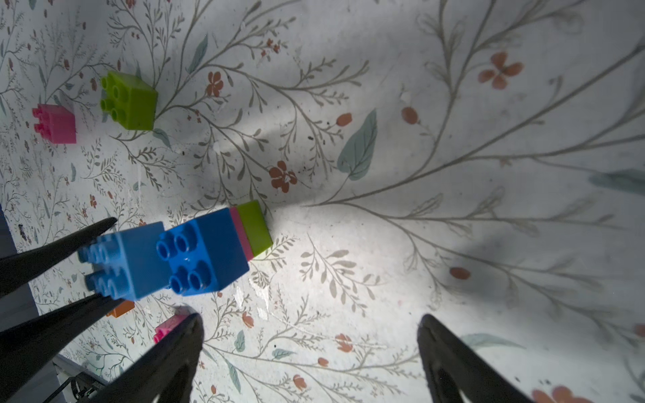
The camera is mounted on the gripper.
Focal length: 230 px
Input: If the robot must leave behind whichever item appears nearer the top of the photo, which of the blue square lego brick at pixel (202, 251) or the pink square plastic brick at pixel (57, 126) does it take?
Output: the blue square lego brick
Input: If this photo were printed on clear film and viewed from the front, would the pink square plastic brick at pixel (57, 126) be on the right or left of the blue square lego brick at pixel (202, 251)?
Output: left
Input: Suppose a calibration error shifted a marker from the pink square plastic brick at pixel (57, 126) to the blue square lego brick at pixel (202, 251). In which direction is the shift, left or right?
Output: right
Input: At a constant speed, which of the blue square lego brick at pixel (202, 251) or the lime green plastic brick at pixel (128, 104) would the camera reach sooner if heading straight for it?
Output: the blue square lego brick
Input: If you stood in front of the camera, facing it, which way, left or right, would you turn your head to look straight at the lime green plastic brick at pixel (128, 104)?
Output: right
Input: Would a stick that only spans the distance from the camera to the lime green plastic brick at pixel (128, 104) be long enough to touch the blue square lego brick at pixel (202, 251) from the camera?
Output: yes
